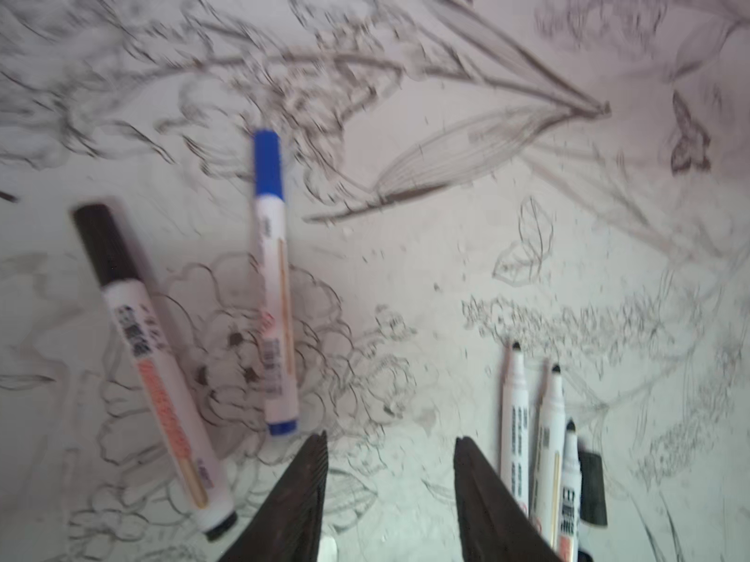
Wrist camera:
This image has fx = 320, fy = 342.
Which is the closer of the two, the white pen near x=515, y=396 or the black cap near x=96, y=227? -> black cap
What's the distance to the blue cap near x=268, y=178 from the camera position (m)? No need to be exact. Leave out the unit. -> 0.16
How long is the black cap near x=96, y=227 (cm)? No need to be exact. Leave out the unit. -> 3
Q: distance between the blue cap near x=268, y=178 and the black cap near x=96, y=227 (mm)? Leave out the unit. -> 71
